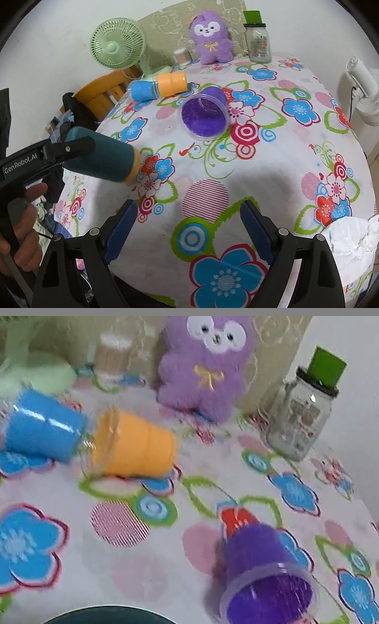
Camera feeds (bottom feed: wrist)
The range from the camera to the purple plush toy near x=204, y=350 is 51.7 cm.
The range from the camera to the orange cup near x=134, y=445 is 33.2 cm.
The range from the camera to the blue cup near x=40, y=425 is 31.9 cm.
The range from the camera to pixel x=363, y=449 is 73.6 cm.
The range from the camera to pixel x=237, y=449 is 52.1 cm.
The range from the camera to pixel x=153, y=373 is 62.7 cm.
